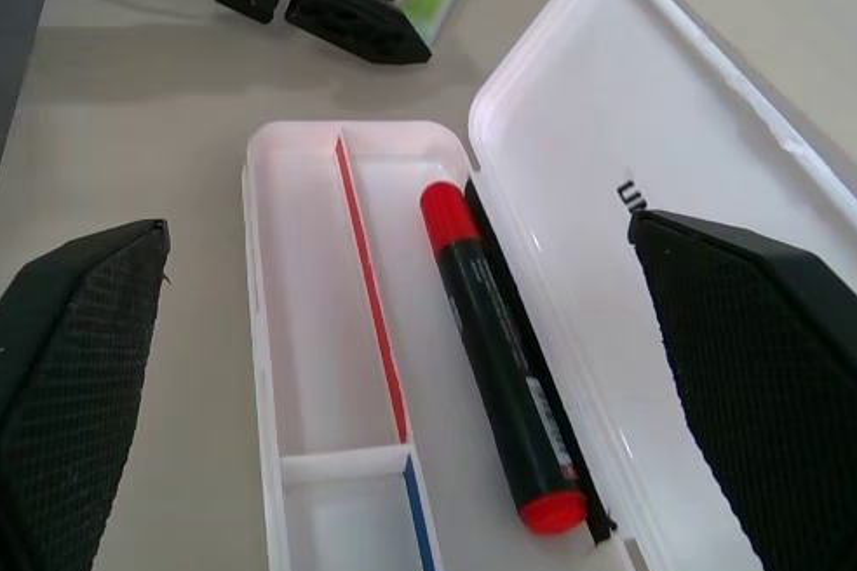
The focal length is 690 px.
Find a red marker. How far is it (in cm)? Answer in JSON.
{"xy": [497, 361], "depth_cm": 20.6}
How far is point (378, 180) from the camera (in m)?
0.276
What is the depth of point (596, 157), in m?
0.217
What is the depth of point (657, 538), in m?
0.170
